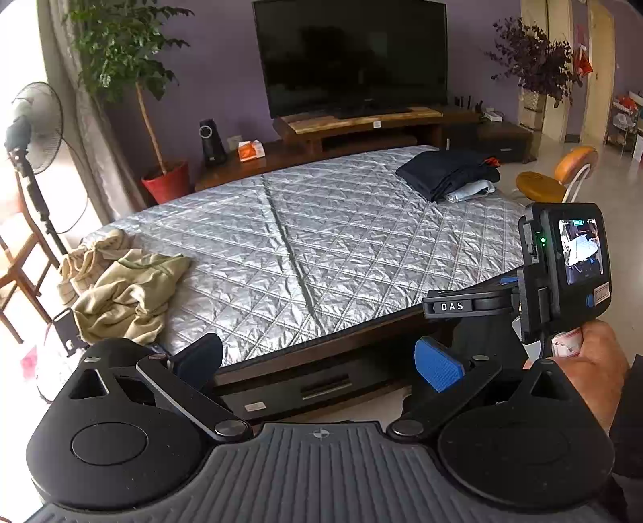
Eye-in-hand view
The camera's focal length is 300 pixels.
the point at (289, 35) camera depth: 43 inches
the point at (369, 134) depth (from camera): 58 inches
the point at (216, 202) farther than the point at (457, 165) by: 7 inches
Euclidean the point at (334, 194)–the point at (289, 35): 38 inches
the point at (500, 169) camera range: 66 inches
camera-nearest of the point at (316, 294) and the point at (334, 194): the point at (316, 294)
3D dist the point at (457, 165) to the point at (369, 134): 36 inches
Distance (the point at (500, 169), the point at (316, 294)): 71 inches
